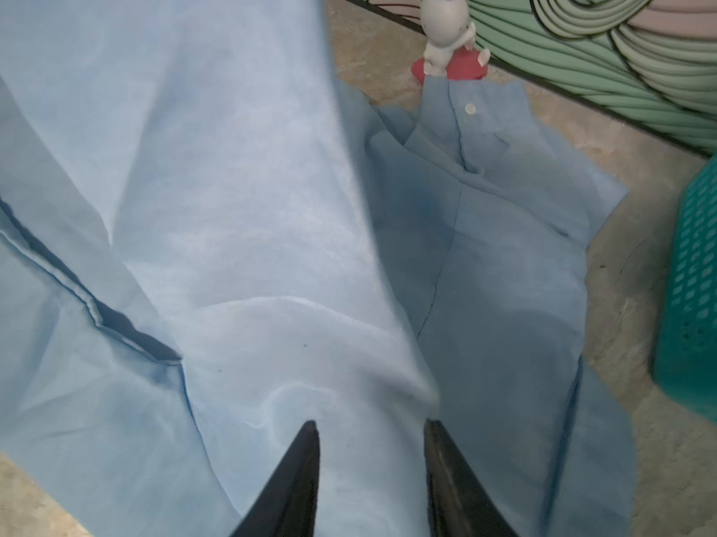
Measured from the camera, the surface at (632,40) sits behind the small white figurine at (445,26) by 0.05 meters.
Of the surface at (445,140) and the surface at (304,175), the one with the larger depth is the surface at (445,140).
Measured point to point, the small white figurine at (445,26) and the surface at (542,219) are 0.17 meters apart.
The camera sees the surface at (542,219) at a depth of 0.22 meters.
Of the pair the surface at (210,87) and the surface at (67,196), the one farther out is the surface at (67,196).
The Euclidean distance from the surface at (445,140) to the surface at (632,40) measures 0.22 meters.
